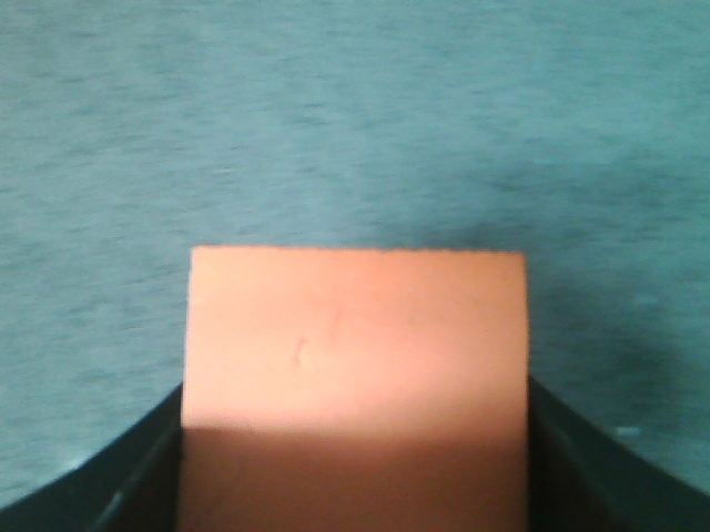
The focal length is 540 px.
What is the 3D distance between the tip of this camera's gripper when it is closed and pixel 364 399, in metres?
0.023

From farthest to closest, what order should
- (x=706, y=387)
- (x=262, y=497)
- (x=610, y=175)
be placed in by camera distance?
(x=610, y=175) → (x=706, y=387) → (x=262, y=497)

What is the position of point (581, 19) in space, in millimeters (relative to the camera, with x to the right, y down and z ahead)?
(101, -102, 241)

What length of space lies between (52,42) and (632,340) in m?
0.283

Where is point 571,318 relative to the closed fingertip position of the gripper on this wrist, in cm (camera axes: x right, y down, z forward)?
(8.2, -0.7, 9.7)

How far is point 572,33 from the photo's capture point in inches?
9.43

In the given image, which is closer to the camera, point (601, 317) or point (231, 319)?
point (231, 319)

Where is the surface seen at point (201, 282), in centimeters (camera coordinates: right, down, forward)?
(-2.7, 0.5, 10.0)

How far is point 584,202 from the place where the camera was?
0.223 m

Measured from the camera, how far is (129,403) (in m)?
0.220

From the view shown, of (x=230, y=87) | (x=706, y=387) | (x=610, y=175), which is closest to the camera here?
(x=706, y=387)

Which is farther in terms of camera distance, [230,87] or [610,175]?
[230,87]

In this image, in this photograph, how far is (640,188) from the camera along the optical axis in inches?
8.77

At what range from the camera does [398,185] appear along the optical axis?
231 millimetres

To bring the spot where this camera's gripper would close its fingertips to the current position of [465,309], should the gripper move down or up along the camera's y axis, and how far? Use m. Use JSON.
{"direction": "up", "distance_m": 0.022}

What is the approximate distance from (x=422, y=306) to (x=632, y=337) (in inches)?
5.85

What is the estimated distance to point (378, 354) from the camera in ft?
0.315

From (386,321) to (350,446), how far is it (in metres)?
0.022

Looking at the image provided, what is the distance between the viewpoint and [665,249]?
21.7 centimetres

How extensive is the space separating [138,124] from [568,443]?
0.225m

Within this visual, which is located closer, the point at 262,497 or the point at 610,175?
the point at 262,497

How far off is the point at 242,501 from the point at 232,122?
185 mm

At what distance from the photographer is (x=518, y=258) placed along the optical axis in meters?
0.100

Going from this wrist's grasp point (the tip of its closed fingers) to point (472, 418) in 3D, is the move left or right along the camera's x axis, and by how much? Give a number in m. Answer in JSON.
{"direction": "right", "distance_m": 0.017}

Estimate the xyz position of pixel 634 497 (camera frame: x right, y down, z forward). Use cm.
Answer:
(3.5, 3.0, 6.8)

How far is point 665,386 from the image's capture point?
0.673ft

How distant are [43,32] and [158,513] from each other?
10.15 inches
